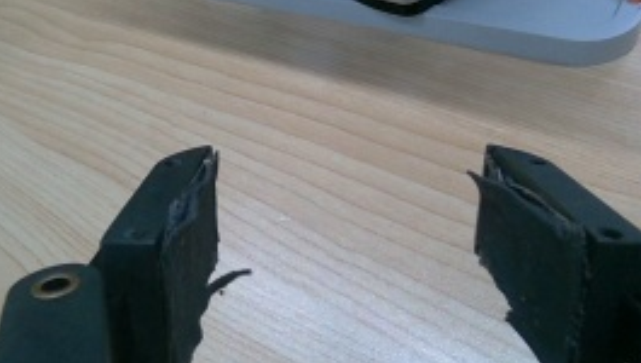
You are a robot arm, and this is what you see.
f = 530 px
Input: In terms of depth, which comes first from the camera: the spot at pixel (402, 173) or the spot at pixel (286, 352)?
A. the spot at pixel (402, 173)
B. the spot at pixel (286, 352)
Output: B
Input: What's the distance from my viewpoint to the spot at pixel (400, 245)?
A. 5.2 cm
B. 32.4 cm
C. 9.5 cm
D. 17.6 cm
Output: D
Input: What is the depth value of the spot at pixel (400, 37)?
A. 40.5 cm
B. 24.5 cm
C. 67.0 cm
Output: B
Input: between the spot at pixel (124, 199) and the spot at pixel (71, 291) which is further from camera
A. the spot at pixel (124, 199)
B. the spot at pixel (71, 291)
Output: A
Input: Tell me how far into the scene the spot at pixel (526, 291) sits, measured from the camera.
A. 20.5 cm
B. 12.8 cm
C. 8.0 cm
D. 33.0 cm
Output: C
